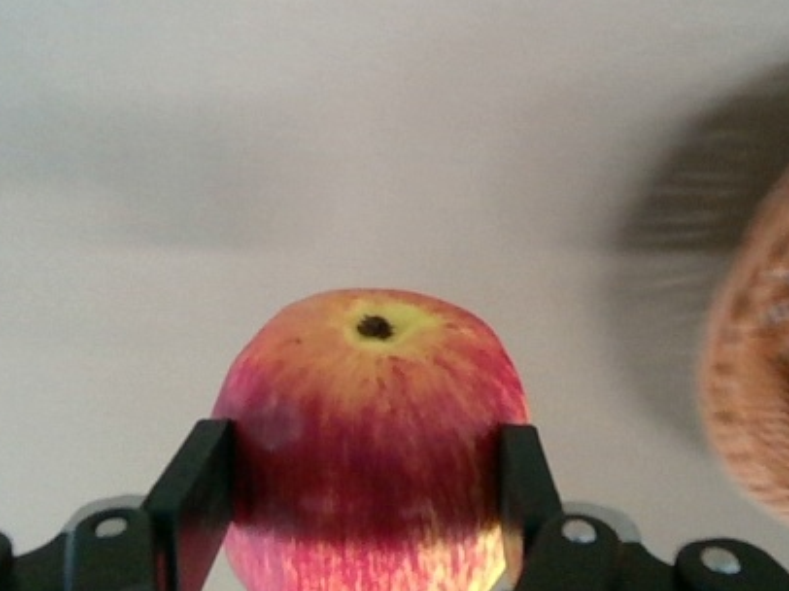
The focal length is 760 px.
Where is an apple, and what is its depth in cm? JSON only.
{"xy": [370, 457], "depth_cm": 13.5}
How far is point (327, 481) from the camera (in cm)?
13.5
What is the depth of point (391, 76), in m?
0.325
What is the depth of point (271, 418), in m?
0.144
